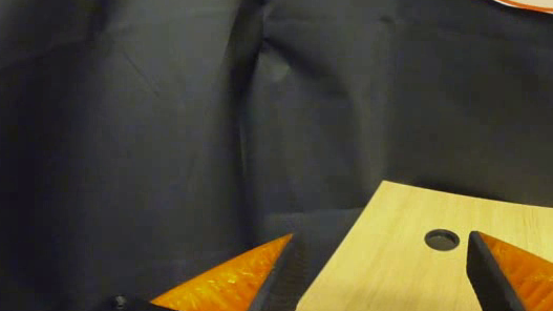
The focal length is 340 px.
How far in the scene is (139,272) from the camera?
1.636 ft

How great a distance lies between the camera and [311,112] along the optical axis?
0.552 meters

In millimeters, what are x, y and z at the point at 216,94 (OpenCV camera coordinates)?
(-84, -90, 447)

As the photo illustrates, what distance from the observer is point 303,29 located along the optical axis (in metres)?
0.480

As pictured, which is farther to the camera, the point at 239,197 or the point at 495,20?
the point at 239,197

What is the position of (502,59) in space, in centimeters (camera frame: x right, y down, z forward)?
(32.9, -15.9, 39.5)

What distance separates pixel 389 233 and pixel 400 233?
1.7 centimetres

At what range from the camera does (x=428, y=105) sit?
50.3 centimetres

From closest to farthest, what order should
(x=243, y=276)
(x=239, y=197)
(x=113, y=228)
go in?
(x=243, y=276) < (x=113, y=228) < (x=239, y=197)

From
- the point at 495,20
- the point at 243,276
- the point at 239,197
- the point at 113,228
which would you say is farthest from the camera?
the point at 239,197

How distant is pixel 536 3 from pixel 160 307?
54.1 cm

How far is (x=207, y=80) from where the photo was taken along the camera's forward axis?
0.431m

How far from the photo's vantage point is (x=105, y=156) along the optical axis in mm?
419

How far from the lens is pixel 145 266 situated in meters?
0.497

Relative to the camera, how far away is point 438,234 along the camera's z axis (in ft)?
1.565

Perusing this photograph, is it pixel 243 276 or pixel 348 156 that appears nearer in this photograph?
pixel 243 276

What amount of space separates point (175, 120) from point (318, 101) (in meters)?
0.237

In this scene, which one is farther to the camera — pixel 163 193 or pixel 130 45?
pixel 163 193

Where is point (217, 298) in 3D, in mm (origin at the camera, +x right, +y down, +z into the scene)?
(-25, 57, 109)

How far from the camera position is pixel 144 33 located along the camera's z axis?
1.230ft

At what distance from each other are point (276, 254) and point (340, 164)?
1.553 ft

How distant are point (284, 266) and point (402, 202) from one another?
48.2 centimetres

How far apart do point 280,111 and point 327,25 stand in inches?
6.82
